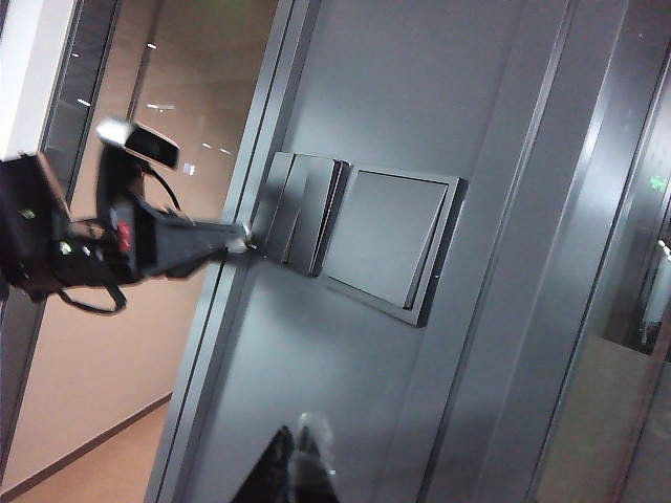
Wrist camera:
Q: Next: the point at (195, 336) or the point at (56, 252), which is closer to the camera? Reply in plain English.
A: The point at (56, 252) is nearer.
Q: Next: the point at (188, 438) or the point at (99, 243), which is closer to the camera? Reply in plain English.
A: The point at (99, 243) is nearer.
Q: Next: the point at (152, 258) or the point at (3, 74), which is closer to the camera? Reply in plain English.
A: The point at (152, 258) is nearer.
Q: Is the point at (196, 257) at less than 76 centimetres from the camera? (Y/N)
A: Y
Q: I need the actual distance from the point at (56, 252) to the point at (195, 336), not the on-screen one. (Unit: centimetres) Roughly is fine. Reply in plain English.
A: It's about 16 centimetres.
